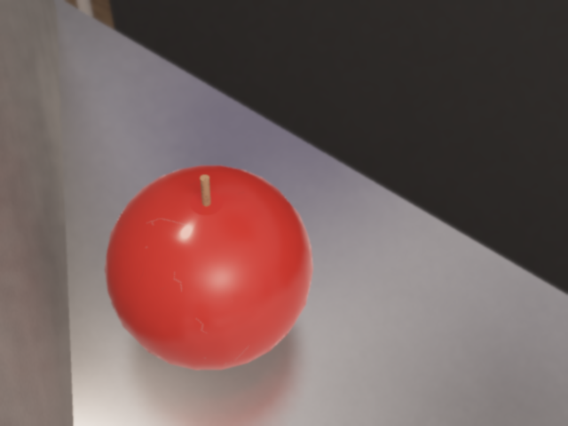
Prompt: So how far away from us is the surface at x=375, y=155 in this picture? Report lengths in m.
Response: I'd say 0.708 meters.

Prompt: Identify the one closer to the camera: the surface at x=118, y=287 or the surface at x=350, y=55.
Response: The surface at x=118, y=287 is closer to the camera.

Prompt: How far off is the surface at x=239, y=313 from whoever took this picture? Report lengths in m.
Response: Depth: 0.163 meters.

